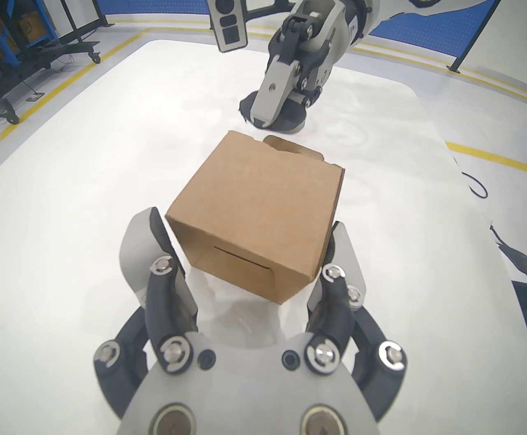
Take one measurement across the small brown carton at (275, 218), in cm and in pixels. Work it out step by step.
True span ≈ 8.0 cm
Edge pixels: (189, 180), (328, 242)
Apparent span = √((328 − 189)² + (242 − 180)²) = 152 px
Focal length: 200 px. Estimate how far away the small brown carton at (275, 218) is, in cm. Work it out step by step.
Distance from the camera = focal length × true span ÷ apparent span = 200 × 8.0 ÷ 152 = 10.5 cm
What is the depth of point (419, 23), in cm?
193.7
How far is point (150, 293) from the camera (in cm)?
7.4
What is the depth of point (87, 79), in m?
1.549
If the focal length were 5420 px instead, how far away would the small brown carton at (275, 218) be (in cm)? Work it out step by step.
Distance from the camera = focal length × true span ÷ apparent span = 5420 × 8.0 ÷ 152 = 285.3 cm
